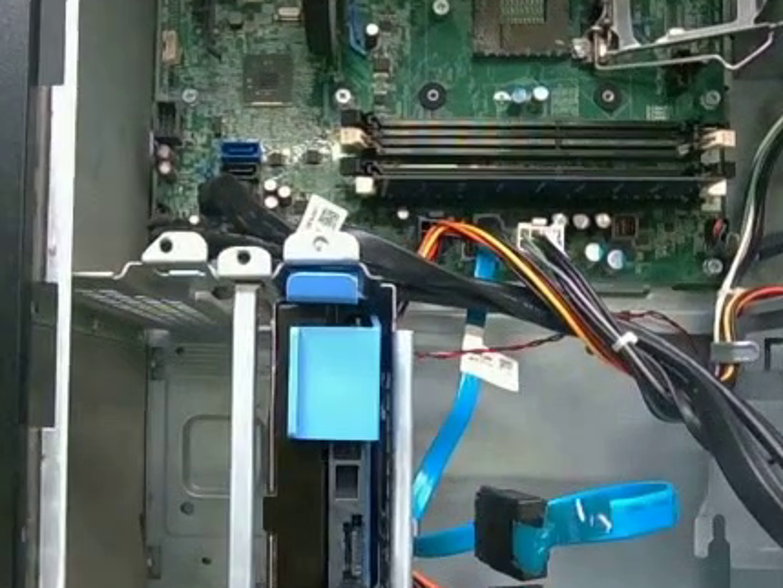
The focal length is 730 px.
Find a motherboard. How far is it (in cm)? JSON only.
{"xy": [387, 64], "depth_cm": 31.1}
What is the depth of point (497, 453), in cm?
32.2
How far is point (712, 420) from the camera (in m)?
0.224
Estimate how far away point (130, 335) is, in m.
0.290
